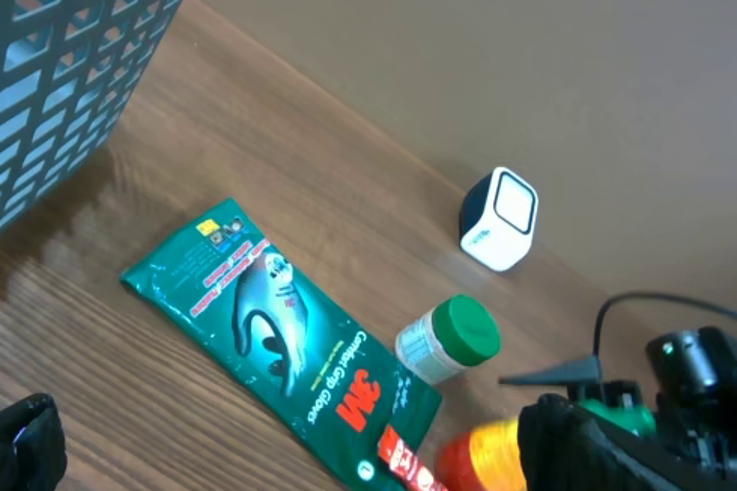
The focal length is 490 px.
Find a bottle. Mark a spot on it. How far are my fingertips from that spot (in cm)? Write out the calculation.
Where the fingertips would meet: at (295, 419), depth ≈ 9.5 cm
Bottle: at (450, 341), depth ≈ 44.4 cm
Ahead = object depth - fingertip depth = 44.4 - 9.5 = 34.9 cm
Right of the fingertips ≈ 13.7 cm
Down from the fingertips ≈ 5.2 cm
Straight-line distance = √(ahead² + right² + down²) = √(34.9² + 13.7² + 5.2²) = 37.9 cm
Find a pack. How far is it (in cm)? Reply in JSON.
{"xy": [218, 277], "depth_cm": 41.4}
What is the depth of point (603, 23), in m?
0.602
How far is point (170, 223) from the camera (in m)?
0.446
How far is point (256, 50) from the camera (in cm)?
70.1
